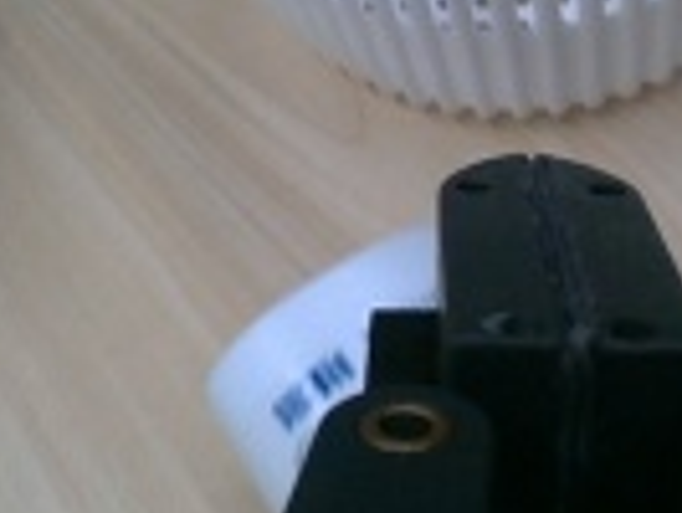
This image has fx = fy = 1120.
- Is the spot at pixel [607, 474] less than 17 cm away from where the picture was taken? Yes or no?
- Yes
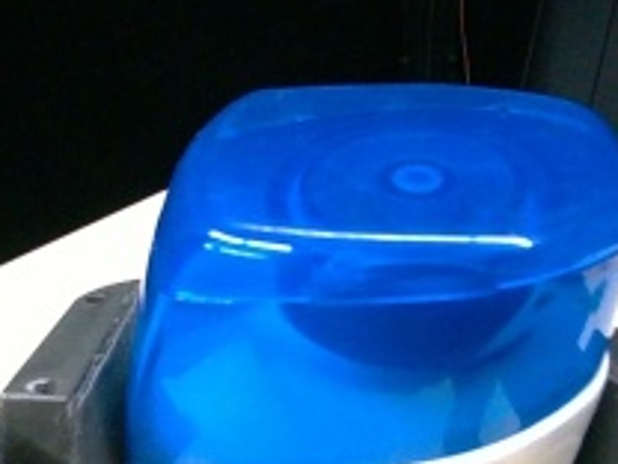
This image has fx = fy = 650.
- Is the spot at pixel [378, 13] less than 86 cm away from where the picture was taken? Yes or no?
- No
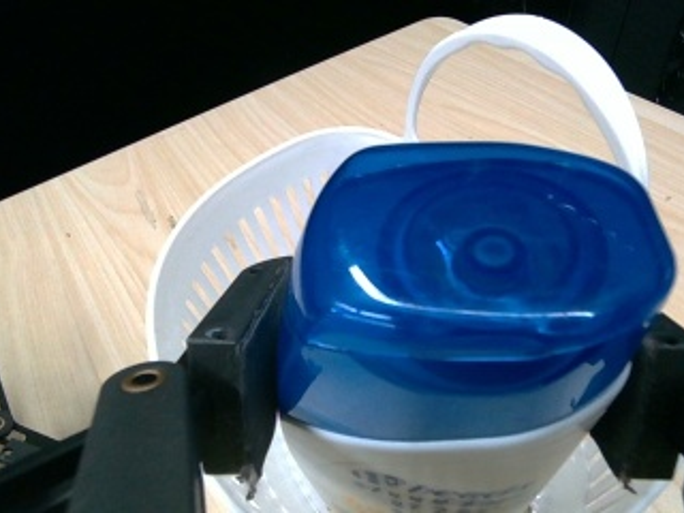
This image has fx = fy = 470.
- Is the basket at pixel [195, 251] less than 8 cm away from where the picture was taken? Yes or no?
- No
